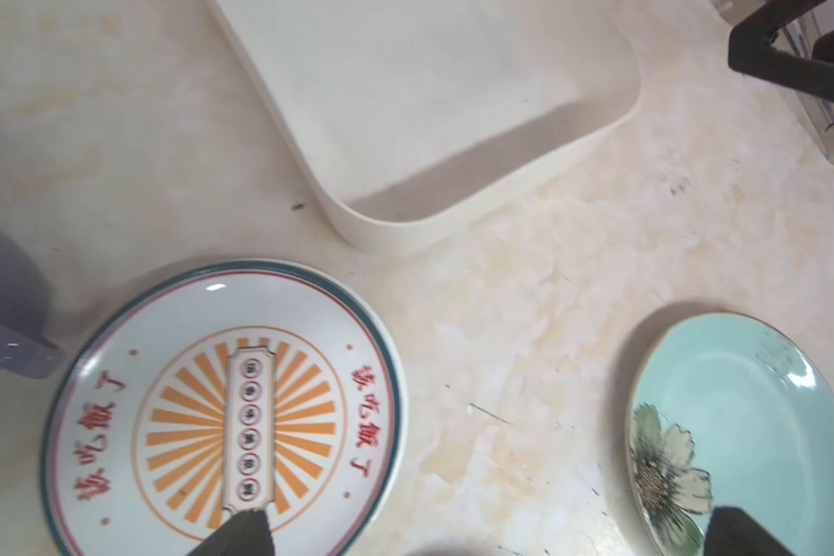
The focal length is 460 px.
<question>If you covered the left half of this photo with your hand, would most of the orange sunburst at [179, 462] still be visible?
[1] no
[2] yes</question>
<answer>1</answer>
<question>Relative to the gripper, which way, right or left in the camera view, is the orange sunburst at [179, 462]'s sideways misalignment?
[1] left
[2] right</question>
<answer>1</answer>
